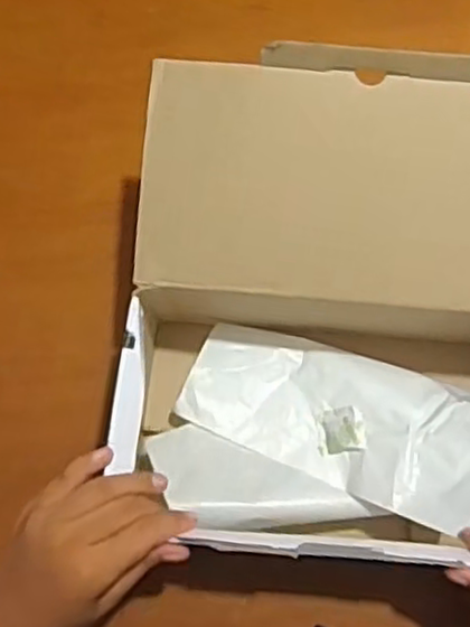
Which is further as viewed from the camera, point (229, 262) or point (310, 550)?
point (229, 262)

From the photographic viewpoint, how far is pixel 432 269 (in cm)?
48.2

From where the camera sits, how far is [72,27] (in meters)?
0.632

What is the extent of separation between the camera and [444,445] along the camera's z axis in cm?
49.8

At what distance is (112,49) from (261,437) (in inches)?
13.60

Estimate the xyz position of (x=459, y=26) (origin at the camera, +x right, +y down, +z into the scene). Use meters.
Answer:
(0.194, -0.248, 0.617)

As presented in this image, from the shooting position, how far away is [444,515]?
47.8 cm

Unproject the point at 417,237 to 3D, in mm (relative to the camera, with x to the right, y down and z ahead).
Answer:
(119, -50, 480)

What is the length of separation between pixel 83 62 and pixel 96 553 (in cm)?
39.8

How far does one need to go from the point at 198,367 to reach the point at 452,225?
20.1 cm

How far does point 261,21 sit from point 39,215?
24.8 centimetres

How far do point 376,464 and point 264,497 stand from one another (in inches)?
3.03

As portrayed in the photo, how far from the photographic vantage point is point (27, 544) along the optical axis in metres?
0.445

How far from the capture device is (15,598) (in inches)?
17.32

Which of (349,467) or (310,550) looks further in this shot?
(349,467)

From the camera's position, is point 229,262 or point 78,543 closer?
point 78,543

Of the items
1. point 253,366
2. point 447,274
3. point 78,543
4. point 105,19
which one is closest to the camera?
point 78,543

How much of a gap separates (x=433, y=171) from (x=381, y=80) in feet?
0.221

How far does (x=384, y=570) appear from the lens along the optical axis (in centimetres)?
65.0

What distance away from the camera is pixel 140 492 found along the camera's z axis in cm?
45.9

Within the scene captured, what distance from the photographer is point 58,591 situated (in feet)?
1.411

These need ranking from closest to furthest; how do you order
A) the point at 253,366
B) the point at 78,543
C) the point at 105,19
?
the point at 78,543 < the point at 253,366 < the point at 105,19

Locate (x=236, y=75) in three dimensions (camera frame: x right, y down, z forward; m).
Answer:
(0.001, -0.149, 0.459)
